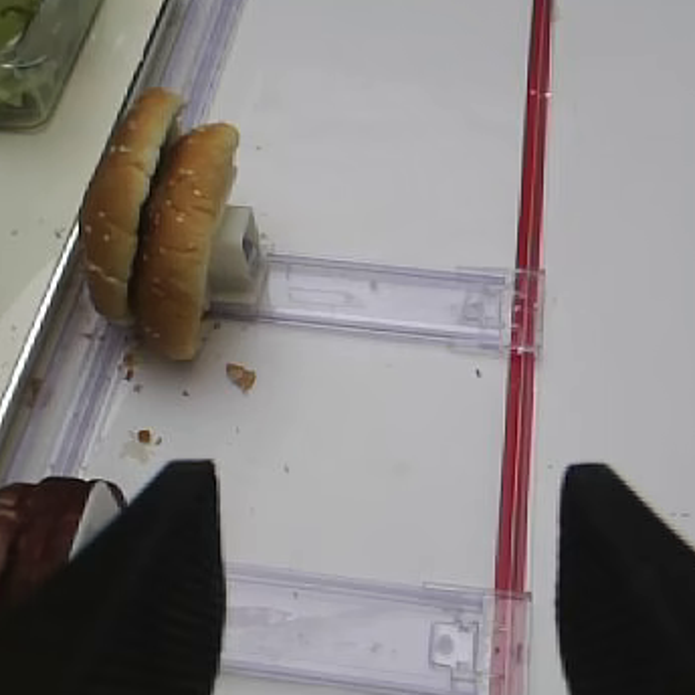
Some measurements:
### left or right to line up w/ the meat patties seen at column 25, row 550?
left

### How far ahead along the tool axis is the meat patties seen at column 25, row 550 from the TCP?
5.1 inches

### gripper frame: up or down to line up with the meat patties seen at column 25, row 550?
down

